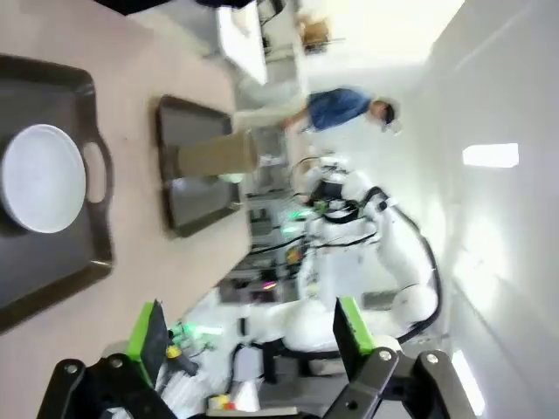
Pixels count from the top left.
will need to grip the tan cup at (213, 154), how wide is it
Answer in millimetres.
Approx. 77 millimetres.
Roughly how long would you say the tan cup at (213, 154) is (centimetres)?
Approx. 17.0 centimetres.
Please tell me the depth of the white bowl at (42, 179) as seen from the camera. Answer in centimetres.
Approx. 29.1 centimetres.
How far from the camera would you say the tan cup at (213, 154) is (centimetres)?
Approx. 59.8 centimetres.
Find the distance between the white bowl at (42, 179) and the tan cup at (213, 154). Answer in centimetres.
Approx. 34.8 centimetres.
